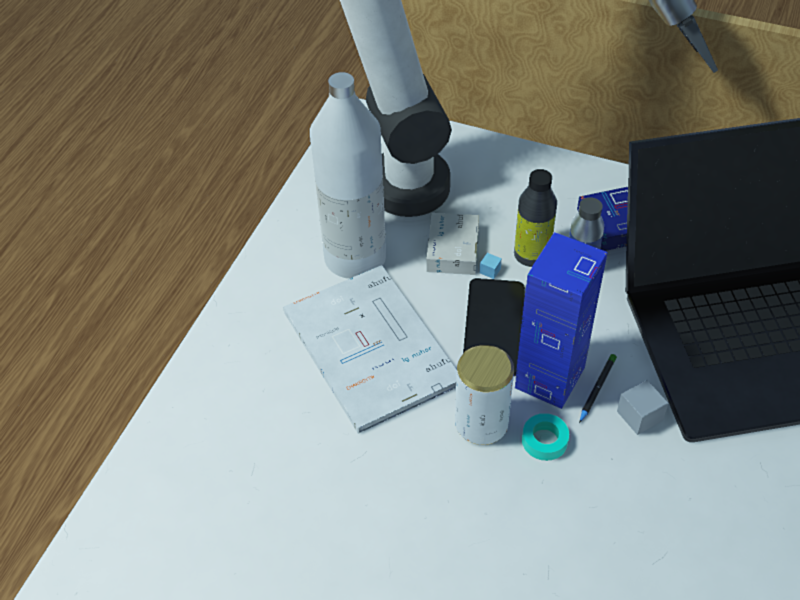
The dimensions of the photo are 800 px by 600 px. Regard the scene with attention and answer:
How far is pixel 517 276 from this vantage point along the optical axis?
146.0 centimetres

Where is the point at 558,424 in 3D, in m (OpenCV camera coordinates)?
(0.193, 0.151, 1.285)

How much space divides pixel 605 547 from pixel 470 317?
1.173 ft

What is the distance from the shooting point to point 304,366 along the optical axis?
4.498 feet

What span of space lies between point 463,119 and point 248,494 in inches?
37.89

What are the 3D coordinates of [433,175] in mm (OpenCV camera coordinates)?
(49, -181, 1540)

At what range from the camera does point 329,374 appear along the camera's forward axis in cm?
134.5

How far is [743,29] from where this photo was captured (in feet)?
5.31

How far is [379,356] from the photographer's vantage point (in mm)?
1361

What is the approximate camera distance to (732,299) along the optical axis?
1.41 m

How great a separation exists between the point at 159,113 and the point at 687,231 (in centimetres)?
208.9

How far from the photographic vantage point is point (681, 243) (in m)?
1.40

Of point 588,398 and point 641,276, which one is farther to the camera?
point 641,276

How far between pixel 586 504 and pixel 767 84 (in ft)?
2.67

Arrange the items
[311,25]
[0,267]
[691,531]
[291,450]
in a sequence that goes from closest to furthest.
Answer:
[691,531], [291,450], [0,267], [311,25]

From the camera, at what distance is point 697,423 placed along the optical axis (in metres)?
1.29

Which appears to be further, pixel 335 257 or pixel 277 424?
pixel 335 257
